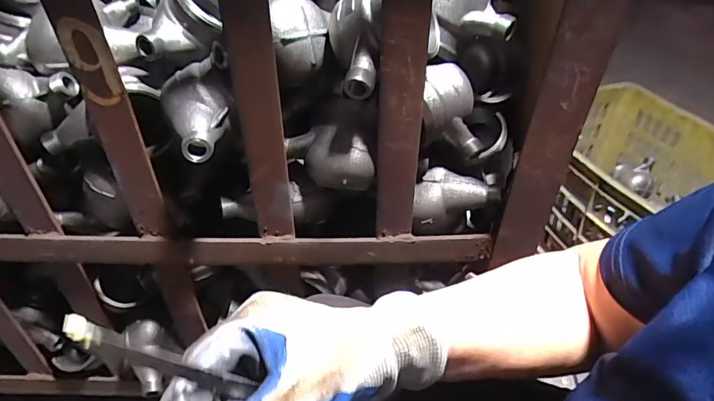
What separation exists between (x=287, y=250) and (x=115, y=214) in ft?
0.645

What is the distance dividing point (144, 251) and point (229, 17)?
0.958 ft

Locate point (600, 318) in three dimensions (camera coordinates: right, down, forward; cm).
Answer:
(16.8, 8.2, 31.3)

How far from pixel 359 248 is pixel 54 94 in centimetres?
35.1

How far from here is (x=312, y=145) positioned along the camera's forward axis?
459mm

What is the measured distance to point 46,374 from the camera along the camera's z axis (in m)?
0.717

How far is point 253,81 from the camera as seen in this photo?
1.339 ft

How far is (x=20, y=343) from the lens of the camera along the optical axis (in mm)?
665

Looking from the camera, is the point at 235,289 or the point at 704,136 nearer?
the point at 235,289

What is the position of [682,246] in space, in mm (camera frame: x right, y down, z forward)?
(181, 26, 252)

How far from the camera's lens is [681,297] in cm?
22.2

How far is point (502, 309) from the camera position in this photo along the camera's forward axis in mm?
326

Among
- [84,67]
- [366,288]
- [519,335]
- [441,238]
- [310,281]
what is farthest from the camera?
[366,288]

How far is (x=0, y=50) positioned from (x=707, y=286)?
598 mm

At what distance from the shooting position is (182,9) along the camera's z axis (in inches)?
17.10

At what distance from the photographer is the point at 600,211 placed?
900 mm

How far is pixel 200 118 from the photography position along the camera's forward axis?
1.318ft

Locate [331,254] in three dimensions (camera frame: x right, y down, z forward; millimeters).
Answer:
(-30, 63, 524)

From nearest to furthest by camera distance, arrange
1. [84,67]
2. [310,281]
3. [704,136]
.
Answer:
[84,67], [310,281], [704,136]

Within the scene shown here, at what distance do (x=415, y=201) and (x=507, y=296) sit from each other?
0.181 meters

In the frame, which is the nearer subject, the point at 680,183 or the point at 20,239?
the point at 20,239

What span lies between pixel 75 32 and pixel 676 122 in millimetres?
1193

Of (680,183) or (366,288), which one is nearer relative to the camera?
(366,288)
